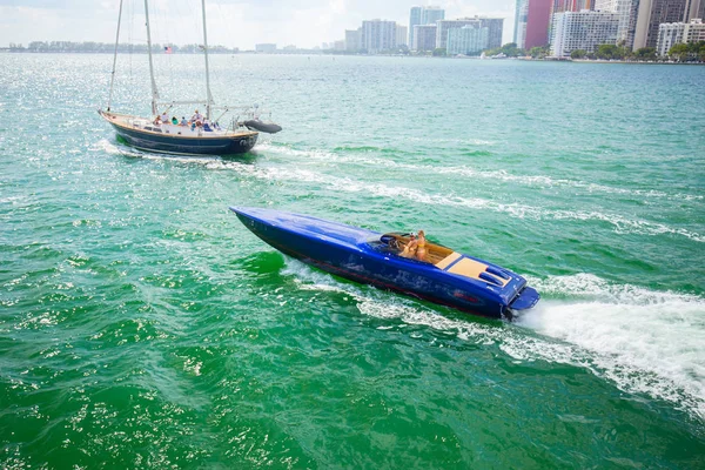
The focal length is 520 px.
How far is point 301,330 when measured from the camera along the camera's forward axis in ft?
47.5

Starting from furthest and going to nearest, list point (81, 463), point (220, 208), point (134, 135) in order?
point (134, 135)
point (220, 208)
point (81, 463)

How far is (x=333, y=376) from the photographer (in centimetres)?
1256

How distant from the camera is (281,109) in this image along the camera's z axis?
62844mm

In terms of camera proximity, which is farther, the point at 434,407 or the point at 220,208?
the point at 220,208

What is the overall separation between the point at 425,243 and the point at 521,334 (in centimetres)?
398

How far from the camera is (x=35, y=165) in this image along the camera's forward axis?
31.9 m

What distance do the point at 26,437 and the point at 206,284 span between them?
7.17 m

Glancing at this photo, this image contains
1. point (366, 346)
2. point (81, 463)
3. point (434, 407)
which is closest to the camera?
point (81, 463)

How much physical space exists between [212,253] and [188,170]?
46.6 ft

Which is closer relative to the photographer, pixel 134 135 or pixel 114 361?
pixel 114 361

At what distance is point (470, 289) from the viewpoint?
1459cm

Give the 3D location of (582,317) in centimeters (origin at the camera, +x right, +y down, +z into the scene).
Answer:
(647, 233, 1454)

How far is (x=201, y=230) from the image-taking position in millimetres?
21750

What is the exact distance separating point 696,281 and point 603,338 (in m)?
5.84

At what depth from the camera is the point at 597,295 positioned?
16.0 m

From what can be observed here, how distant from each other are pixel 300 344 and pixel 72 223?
45.0 ft

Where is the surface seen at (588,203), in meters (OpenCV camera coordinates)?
(11.36, -1.50, 24.89)

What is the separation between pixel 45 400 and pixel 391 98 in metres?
70.9

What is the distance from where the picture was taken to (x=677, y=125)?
48281 millimetres

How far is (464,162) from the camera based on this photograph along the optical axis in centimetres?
3281

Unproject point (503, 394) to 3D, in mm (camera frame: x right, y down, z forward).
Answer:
(3511, 3702, 12000)
